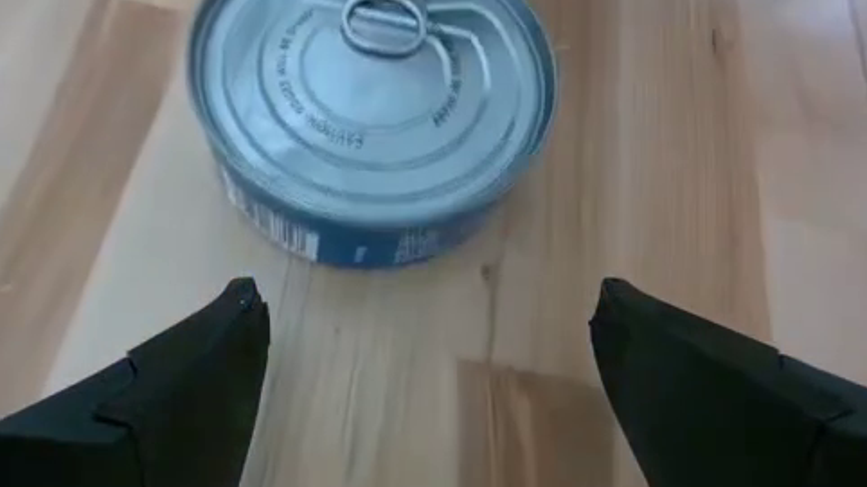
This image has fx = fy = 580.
the can located at (373, 78) left/right of gripper = left
remaining TCP advance to the can located at (373, 78) = 0.046 meters
required vertical end effector shift to the can located at (373, 78), wrist frame = 0.037 meters up
